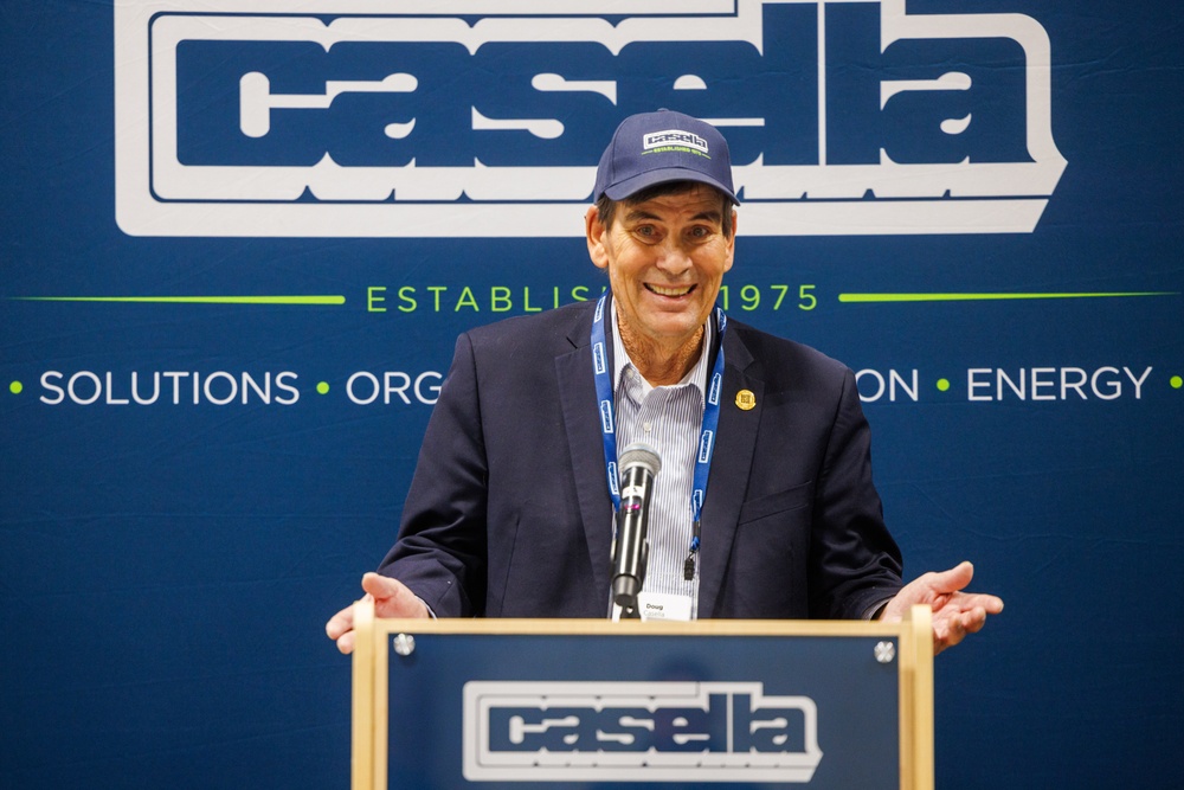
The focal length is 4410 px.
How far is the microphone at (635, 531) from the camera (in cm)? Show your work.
Edges: (640, 443), (628, 619)
Physical size parallel to the image plane ≈ 19.5 cm
Apparent size = √((640 - 628)² + (619 - 443)²) = 176 px
Distance from the camera = focal length × physical size / apparent size = 4410 × 19.5 / 176 = 488.6 cm
